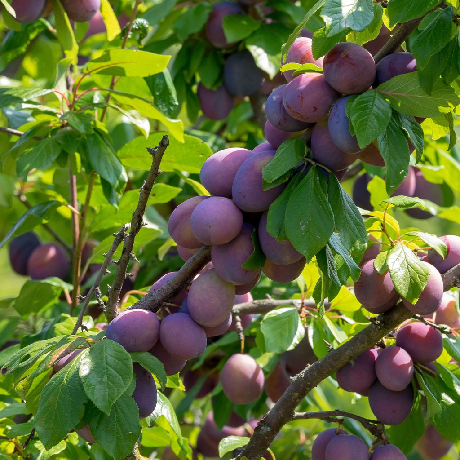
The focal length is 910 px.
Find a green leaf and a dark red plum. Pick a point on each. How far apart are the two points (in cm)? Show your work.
Green leaf: pixel (309, 214), depth ≈ 64.9 cm
Dark red plum: pixel (254, 185), depth ≈ 66.7 cm
Difference across the image ≈ 4.5 cm
Depth difference = 66.7 - 64.9 = 1.8 cm
Total distance = √(difference across the image² + depth difference²) = √(4.5² + 1.8²) = 4.8 cm
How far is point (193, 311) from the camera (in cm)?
69.6
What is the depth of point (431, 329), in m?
0.795
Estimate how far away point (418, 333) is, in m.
0.793
